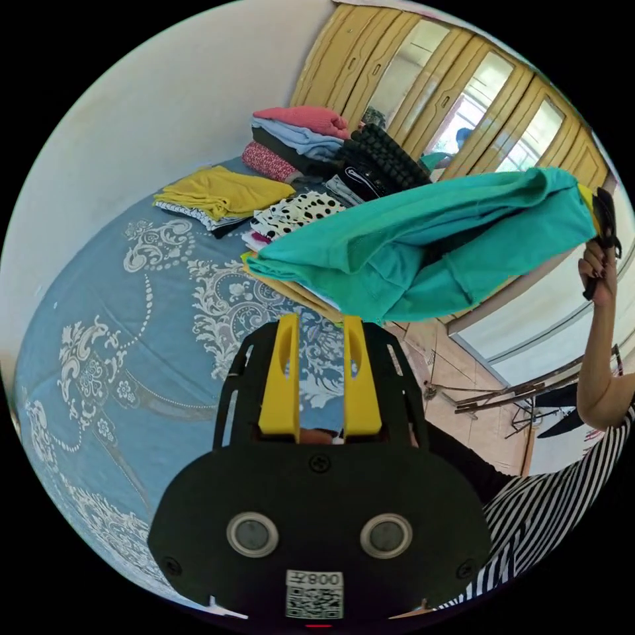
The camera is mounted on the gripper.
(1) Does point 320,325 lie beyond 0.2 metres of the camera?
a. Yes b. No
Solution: a
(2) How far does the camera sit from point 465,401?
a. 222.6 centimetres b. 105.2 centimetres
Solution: b
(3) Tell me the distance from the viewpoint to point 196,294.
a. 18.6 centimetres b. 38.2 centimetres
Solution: b
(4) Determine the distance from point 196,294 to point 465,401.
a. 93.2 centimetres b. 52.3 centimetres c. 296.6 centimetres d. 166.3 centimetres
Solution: d
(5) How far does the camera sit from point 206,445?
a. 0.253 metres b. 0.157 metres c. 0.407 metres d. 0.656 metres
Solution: a
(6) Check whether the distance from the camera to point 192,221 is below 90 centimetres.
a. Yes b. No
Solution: a
